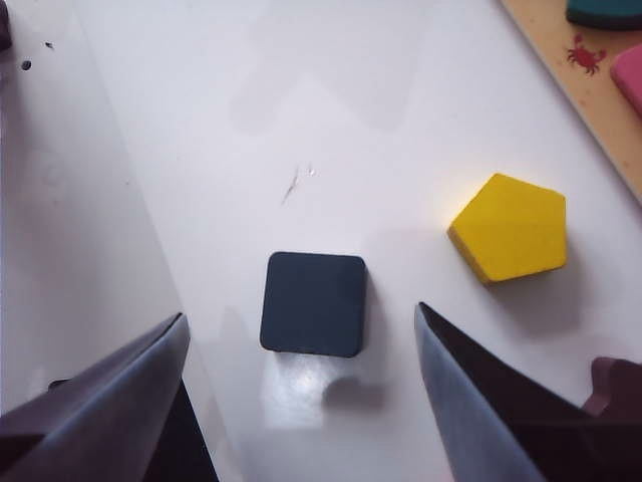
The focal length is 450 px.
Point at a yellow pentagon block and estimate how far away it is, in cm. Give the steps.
Location: (509, 233)
Edge pixels: (507, 176), (507, 279)
Apparent size = 279 - 176 = 103 px
True size ≈ 3.4 cm
Depth = focal length * true size / apparent size = 450 * 3.4 / 103 = 14.9 cm
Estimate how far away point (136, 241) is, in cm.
18.7
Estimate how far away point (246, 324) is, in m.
0.172
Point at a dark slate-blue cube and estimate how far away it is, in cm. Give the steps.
Location: (315, 291)
Edge pixels: (264, 299), (363, 307)
Apparent size = sqrt((363 - 264)^2 + (307 - 299)^2) = 99 px
True size ≈ 3.4 cm
Depth = focal length * true size / apparent size = 450 * 3.4 / 99 = 15.5 cm
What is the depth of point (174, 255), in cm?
18.0
